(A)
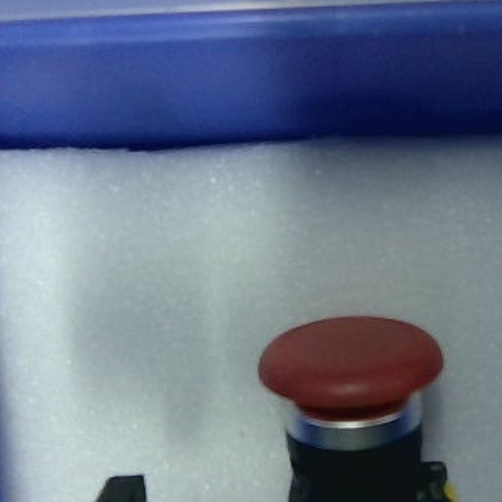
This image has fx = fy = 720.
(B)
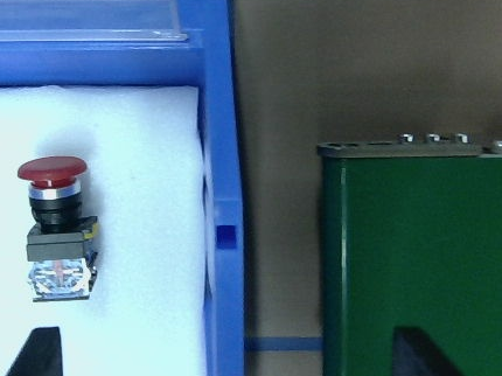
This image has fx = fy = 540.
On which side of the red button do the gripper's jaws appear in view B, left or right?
right
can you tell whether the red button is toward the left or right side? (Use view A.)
right
